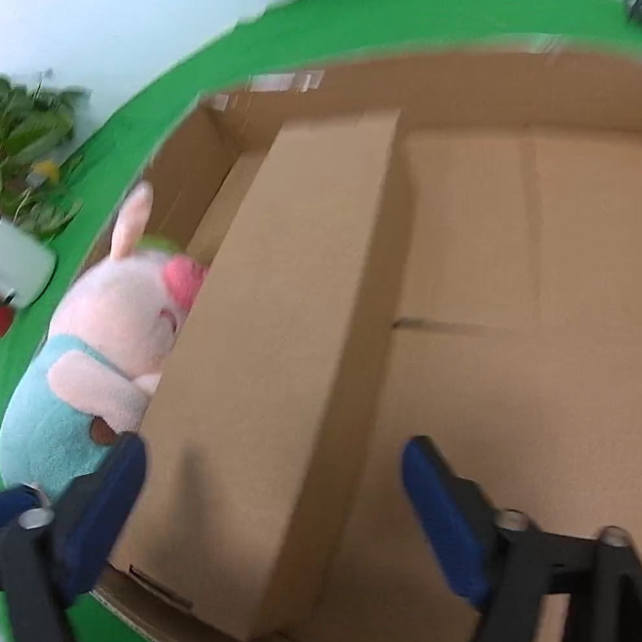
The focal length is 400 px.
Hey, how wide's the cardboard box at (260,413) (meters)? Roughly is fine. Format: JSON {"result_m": 0.09}
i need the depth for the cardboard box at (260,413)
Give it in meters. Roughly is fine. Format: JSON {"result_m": 0.15}
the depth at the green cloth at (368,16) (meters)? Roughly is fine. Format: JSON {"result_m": 0.49}
